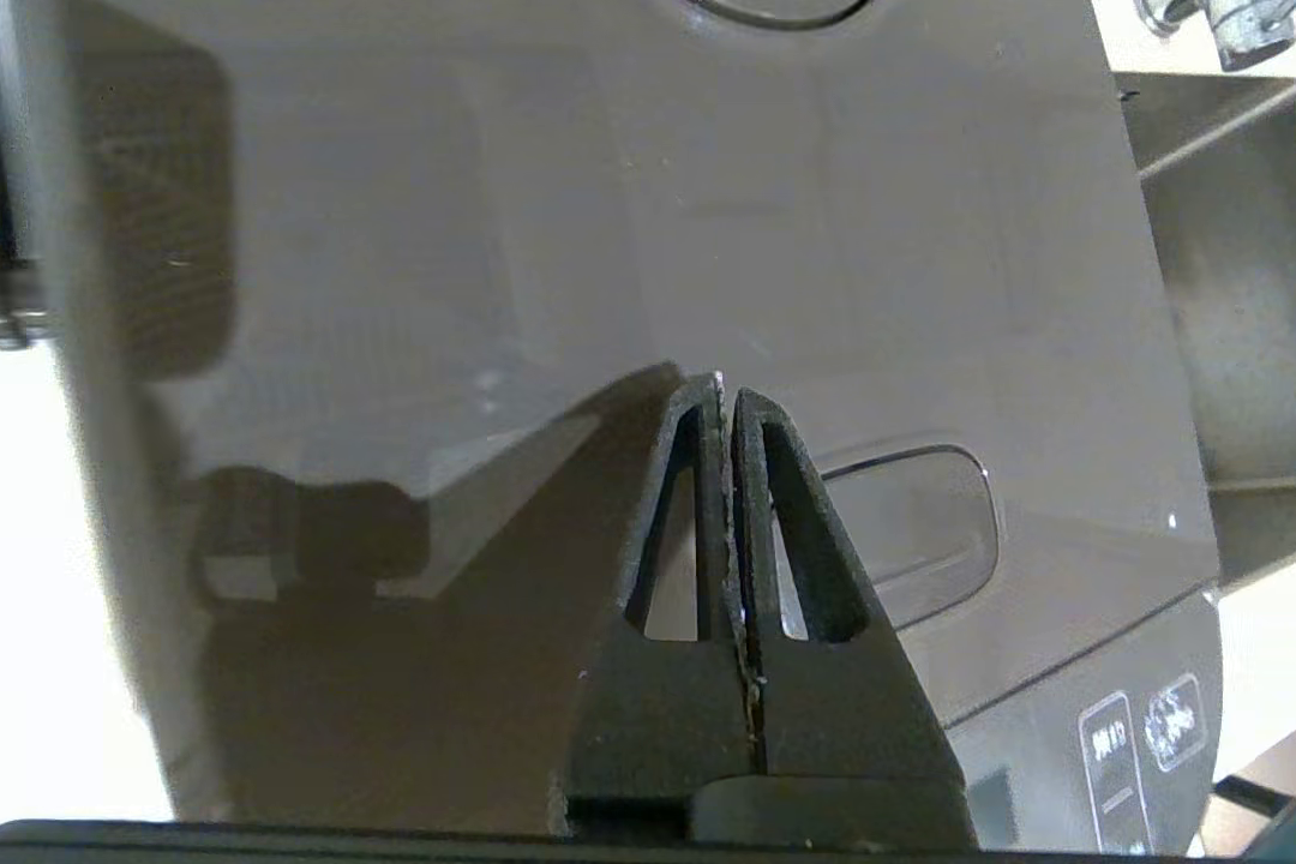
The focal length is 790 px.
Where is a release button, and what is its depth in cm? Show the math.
Position in the image: (918, 528)
Edge pixels: (896, 452), (955, 606)
Span in the image = √((955 - 896)² + (606 - 452)²) = 165 px
True span ≈ 3.7 cm
Depth = focal length · true span / span in the image = 790 · 3.7 / 165 = 17.7 cm
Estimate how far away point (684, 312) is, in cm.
15.7
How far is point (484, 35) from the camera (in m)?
0.146
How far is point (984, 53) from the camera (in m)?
0.198
